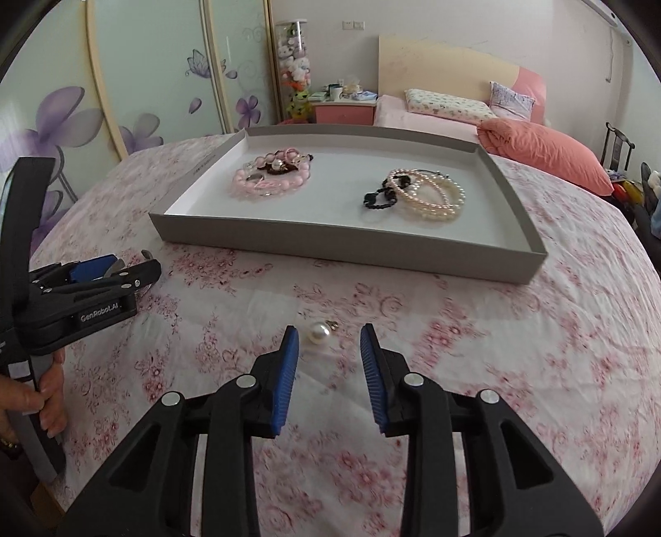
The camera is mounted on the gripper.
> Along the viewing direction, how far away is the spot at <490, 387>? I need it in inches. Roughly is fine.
5 in.
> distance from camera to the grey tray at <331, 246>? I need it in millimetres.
It's about 168 mm away.
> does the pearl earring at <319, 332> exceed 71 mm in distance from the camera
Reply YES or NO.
YES
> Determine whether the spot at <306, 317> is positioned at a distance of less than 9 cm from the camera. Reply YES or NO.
NO
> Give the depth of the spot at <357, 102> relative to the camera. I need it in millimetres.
Maybe 1566 mm.
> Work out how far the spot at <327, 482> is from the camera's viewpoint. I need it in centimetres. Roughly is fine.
It's 9 cm away.
